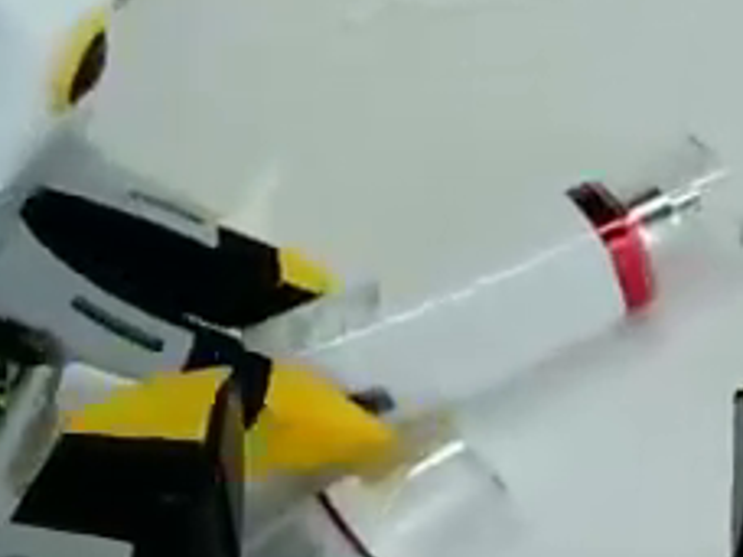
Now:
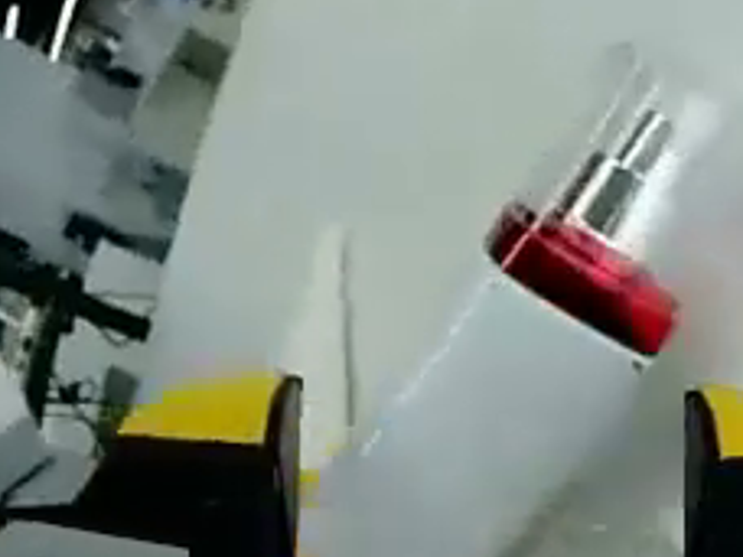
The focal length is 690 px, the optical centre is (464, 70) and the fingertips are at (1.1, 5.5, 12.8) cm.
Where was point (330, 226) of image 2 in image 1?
[262, 165]
